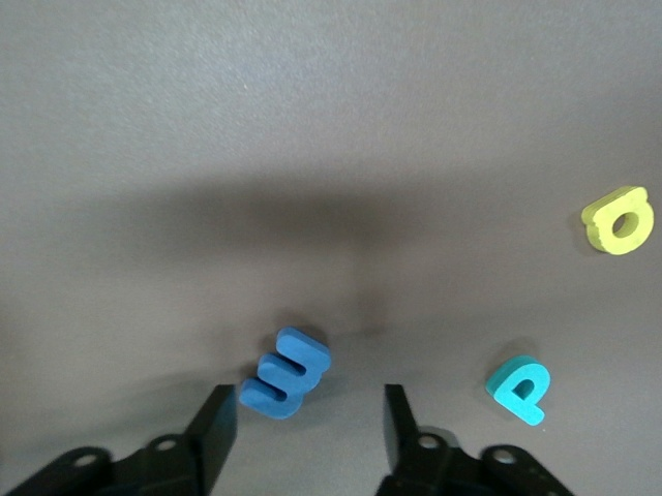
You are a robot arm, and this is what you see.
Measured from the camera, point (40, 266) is 14.3 centimeters away.
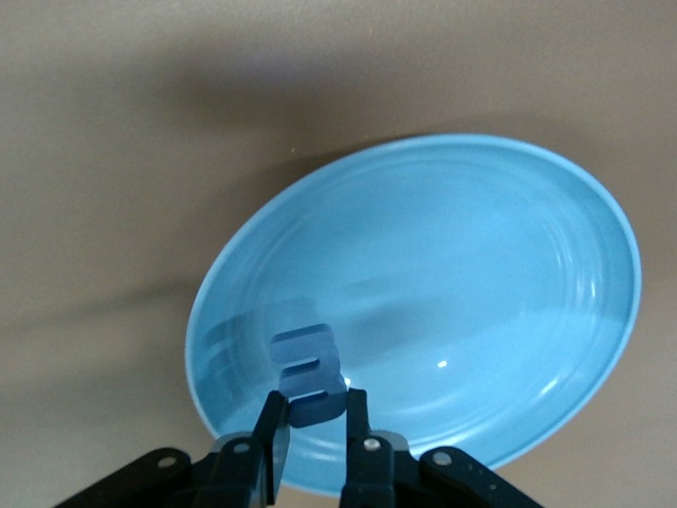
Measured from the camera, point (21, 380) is 18.2 centimeters away.
